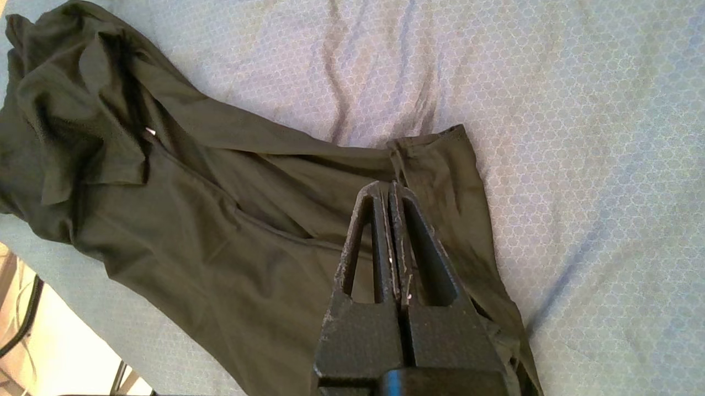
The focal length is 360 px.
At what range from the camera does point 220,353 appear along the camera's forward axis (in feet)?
1.079

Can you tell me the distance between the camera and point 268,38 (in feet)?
1.146

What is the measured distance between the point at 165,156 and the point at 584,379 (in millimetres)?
397

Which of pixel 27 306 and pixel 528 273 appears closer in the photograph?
pixel 528 273

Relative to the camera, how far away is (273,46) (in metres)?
0.347

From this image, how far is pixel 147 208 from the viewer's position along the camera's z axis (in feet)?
1.154

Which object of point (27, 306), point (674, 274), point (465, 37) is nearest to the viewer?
point (674, 274)

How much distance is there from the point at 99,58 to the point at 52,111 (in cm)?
7.9

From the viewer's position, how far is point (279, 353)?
0.298 m

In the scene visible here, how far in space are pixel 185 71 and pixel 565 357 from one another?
0.423 meters

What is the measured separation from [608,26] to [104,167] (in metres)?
0.473

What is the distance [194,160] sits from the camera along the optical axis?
359mm

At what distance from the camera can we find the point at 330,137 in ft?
1.038

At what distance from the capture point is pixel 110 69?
355 mm

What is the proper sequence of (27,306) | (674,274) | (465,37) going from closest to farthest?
1. (674,274)
2. (465,37)
3. (27,306)

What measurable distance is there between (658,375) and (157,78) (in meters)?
0.474

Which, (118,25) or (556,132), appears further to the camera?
(118,25)

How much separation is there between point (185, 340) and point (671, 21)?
1.568 ft

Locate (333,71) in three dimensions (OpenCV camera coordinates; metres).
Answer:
(-0.017, -0.115, 0.324)

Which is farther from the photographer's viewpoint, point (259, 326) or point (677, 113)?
point (259, 326)

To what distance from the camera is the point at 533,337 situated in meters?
0.236

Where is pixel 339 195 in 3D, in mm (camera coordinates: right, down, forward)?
(-11, -2, 296)

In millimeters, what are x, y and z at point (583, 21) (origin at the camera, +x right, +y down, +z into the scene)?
(169, -129, 257)
